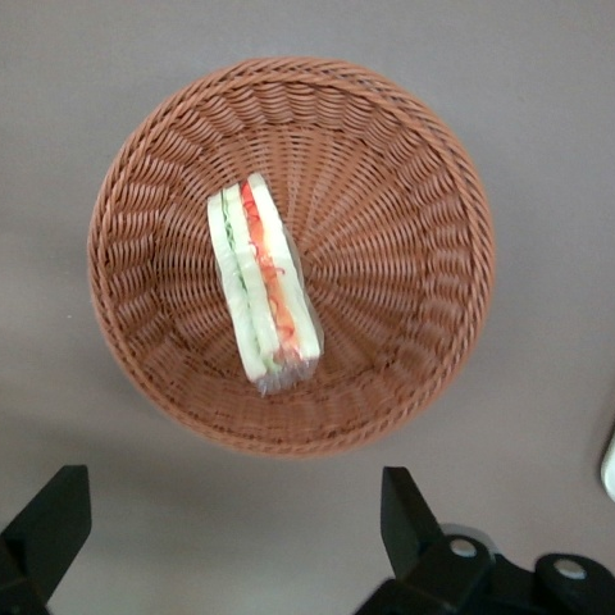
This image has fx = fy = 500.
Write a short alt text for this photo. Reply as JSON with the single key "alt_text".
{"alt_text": "Top-down view of a wrapped sandwich in a round wicker basket on a grey surface, with black gripper fingers at the bottom edge."}

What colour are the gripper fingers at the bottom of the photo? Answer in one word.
Black

Tell me the distance from the viewpoint to the round reddish-brown wicker basket at [401, 205]. (Unit: meters) No need to be exact. Return JSON.
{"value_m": 0.38}

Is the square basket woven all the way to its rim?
The basket is round, not square, and it is woven all the way to its rim.

the round reddish-brown wicker basket at [401, 205] broader than 0.2 metres
Return JSON.
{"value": true}

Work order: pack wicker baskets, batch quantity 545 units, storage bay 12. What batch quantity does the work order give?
545 units

